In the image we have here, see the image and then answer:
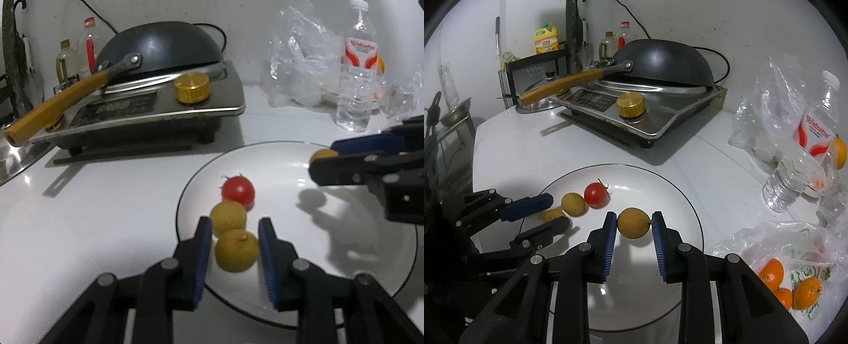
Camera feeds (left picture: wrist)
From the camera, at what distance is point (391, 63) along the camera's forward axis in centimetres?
48.3

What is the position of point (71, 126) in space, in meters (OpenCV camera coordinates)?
(-0.186, -0.058, 0.235)

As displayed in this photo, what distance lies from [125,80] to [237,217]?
0.280 meters

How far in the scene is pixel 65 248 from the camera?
0.497 ft

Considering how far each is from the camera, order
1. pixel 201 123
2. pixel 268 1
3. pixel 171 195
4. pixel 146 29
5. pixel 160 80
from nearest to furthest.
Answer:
pixel 171 195, pixel 201 123, pixel 160 80, pixel 146 29, pixel 268 1

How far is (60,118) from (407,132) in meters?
0.386

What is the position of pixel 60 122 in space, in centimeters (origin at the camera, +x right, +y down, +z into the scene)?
(-21.9, -6.9, 24.6)

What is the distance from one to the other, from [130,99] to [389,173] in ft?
0.894

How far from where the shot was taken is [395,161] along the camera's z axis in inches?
2.63

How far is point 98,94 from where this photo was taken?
282 millimetres

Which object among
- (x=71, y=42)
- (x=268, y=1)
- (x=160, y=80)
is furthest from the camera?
(x=71, y=42)

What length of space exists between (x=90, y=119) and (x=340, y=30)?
27.72 inches

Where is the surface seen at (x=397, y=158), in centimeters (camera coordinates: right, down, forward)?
(8.2, -0.6, 6.9)

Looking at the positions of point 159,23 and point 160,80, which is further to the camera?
point 159,23

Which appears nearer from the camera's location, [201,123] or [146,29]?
[201,123]

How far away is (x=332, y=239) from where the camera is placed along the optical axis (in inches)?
5.25

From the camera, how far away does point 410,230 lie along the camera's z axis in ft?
0.317

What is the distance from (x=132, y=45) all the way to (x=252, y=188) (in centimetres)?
33.0

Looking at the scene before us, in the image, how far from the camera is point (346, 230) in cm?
13.7

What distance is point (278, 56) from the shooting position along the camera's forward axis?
0.354m

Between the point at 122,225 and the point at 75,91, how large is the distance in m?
0.184

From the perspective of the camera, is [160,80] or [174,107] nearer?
[174,107]

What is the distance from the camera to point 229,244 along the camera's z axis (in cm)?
11.2
